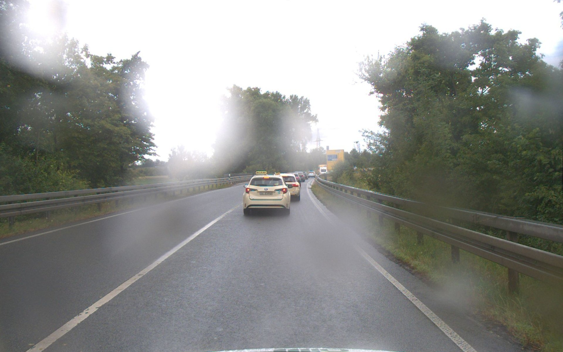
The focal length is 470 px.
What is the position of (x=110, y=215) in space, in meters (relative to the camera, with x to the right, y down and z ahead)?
(-6.23, 1.45, 16.84)

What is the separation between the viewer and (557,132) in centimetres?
825

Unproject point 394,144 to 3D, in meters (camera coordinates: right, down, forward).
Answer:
(5.48, -1.37, 23.94)

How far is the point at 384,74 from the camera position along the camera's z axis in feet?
76.4

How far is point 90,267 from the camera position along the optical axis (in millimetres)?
7683

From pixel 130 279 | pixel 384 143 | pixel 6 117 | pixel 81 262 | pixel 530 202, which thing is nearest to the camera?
pixel 130 279

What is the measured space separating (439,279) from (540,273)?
1.67 m

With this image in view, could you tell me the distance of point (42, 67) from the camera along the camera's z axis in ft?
57.1

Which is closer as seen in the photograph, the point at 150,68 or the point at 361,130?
the point at 361,130

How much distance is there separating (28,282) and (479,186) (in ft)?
34.0

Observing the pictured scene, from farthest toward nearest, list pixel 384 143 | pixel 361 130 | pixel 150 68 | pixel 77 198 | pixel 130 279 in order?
pixel 150 68
pixel 361 130
pixel 384 143
pixel 77 198
pixel 130 279

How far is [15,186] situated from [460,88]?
629 inches

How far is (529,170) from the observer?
8.82m

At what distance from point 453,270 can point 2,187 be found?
14751mm

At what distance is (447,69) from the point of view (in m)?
17.2

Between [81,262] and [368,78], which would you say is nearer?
[81,262]

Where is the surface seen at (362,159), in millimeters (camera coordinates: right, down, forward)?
(4168, -692, 25778)

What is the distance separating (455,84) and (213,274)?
588 inches

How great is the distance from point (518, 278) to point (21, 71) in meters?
16.7

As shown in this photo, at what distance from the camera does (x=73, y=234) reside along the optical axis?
38.3ft

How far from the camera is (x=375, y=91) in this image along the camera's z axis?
2533 cm

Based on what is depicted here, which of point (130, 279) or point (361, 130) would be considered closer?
point (130, 279)

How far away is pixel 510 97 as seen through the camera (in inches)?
593
